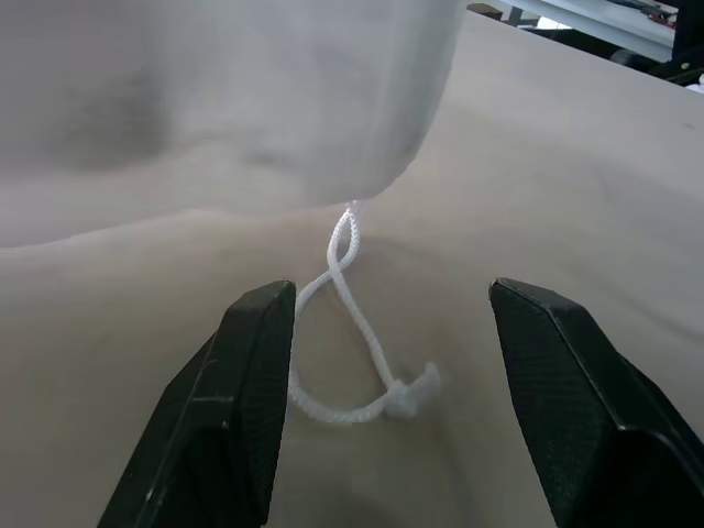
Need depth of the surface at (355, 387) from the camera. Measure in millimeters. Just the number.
111

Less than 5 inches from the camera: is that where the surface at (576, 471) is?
Yes.

